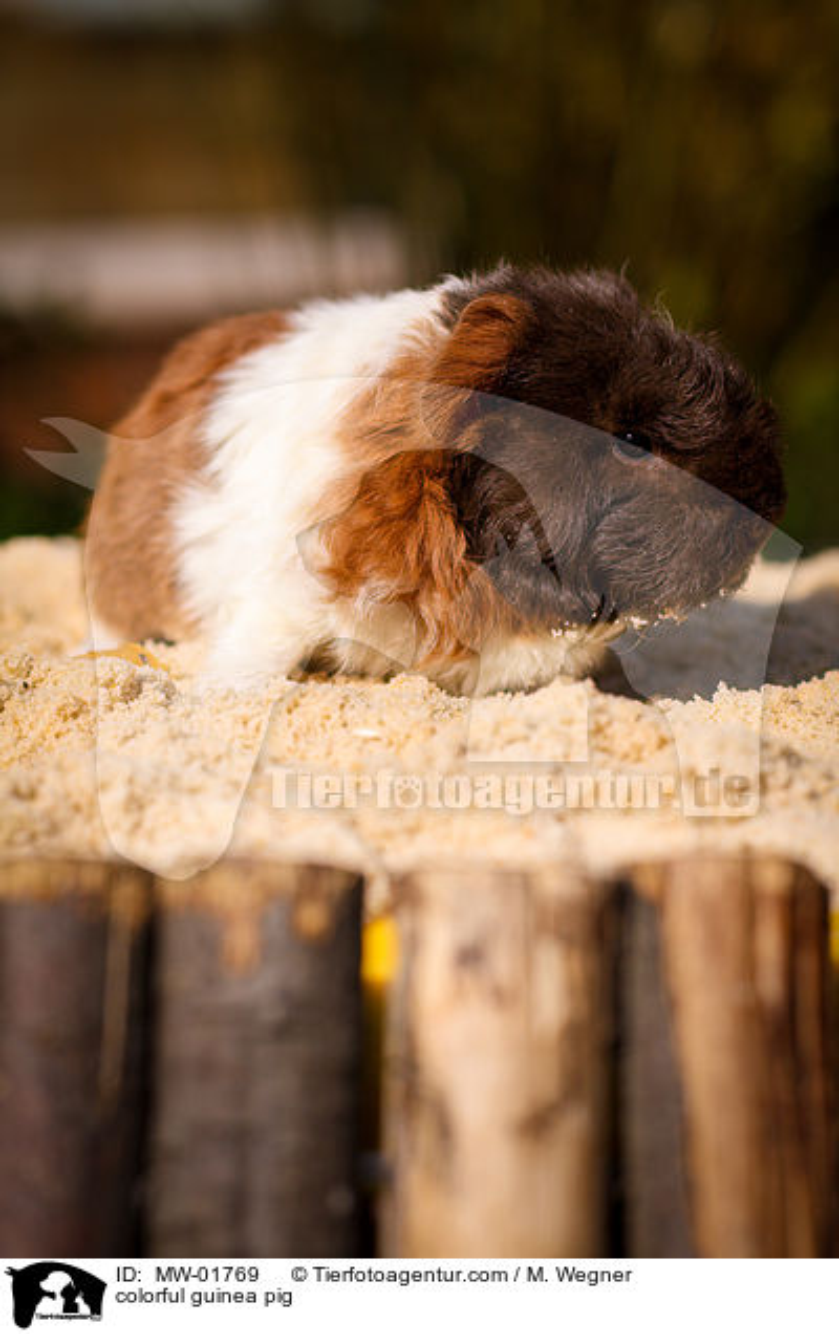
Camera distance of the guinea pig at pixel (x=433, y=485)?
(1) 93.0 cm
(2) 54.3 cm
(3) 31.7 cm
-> 2
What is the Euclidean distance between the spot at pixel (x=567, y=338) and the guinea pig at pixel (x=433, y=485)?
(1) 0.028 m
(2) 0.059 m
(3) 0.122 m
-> 2
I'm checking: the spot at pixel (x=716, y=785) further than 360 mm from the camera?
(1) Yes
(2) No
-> 1
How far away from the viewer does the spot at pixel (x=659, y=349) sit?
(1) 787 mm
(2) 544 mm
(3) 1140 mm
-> 2
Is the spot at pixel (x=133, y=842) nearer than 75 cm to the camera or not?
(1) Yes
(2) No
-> 1
